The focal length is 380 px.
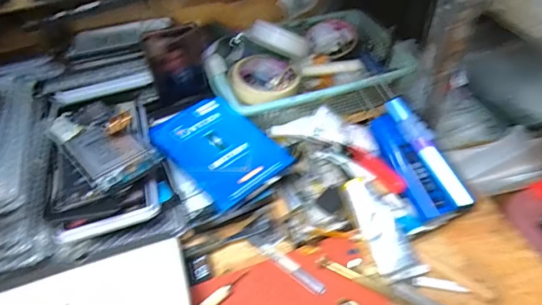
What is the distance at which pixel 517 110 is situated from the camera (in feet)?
2.187

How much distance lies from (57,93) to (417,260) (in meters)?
0.458

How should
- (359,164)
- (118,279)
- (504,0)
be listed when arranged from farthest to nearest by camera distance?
(118,279) > (359,164) > (504,0)

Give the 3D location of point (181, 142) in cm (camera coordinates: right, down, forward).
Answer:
(-10.4, -1.1, 43.3)

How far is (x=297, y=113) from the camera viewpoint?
1.647ft

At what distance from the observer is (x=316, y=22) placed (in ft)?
1.956

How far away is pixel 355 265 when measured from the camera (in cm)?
38.3

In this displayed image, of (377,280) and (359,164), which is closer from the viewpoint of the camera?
(377,280)

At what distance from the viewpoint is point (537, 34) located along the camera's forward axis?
12.92 inches

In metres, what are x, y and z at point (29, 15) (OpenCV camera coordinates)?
(-0.265, -0.150, 0.411)

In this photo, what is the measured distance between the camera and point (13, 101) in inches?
15.19

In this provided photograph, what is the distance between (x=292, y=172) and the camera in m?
0.472

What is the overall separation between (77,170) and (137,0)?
216mm

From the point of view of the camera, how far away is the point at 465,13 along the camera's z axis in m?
0.366

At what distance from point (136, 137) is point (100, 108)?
62 mm

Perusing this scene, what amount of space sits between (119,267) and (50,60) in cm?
28.2

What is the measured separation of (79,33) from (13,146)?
0.627 ft

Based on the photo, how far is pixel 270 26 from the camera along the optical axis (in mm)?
526

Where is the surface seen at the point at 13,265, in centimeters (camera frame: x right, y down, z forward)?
(-24.4, 10.8, 35.7)

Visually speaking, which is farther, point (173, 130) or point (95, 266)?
point (95, 266)

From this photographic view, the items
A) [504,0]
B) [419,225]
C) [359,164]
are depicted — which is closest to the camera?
[504,0]

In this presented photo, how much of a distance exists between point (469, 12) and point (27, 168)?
1.522 ft

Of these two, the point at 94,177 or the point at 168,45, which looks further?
the point at 168,45
